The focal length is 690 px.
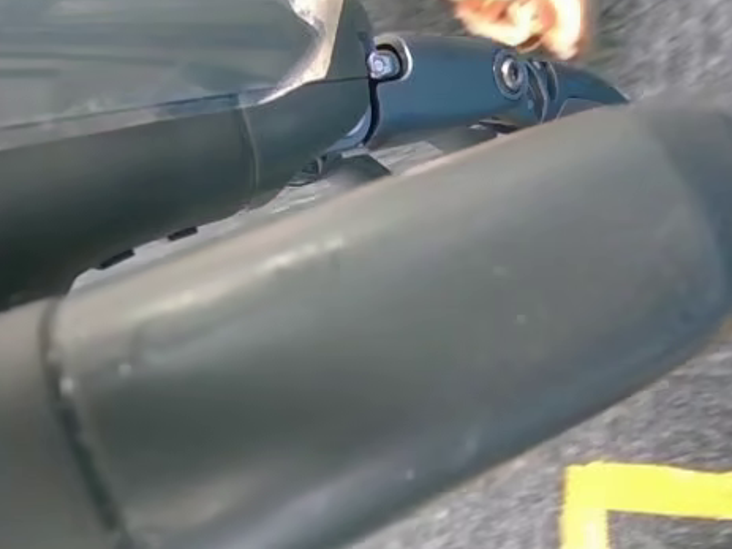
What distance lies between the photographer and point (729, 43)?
281mm

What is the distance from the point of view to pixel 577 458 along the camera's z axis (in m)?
0.305

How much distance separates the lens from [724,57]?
0.282m

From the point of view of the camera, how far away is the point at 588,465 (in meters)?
0.302

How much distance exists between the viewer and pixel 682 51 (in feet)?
0.960

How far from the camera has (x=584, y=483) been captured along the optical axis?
0.303 metres
